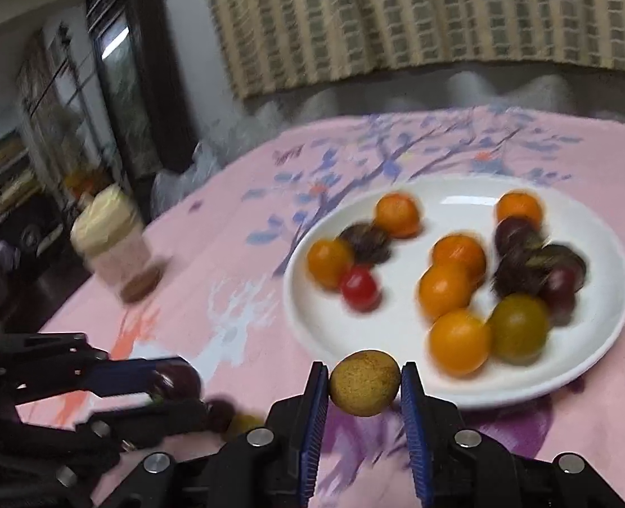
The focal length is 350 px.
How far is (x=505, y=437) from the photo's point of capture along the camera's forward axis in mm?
140

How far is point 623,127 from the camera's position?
40.1 cm

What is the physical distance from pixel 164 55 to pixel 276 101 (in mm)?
666

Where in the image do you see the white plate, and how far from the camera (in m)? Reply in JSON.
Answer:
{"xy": [605, 341], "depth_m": 0.129}

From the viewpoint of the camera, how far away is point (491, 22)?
0.702 m

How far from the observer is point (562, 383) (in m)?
0.124

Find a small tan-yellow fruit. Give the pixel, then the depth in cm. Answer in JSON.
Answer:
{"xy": [365, 382], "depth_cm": 11.2}

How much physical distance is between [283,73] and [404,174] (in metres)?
0.943

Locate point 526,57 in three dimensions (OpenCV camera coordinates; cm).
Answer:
(57.2, -58.2, 73.0)

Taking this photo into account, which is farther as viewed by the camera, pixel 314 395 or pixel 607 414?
pixel 607 414

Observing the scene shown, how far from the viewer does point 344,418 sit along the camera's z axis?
0.611 ft

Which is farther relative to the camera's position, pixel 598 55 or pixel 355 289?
pixel 598 55

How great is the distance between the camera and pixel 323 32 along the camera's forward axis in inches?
36.71

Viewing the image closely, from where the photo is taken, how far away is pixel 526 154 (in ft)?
1.306

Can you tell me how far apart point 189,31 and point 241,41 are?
0.396m

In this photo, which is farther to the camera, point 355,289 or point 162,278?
point 162,278

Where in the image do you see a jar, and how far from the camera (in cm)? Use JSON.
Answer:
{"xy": [112, 245], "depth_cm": 33.9}

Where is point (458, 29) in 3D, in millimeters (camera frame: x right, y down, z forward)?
(401, -692, 816)

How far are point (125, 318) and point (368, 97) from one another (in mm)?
1060

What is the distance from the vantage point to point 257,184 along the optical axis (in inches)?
21.59
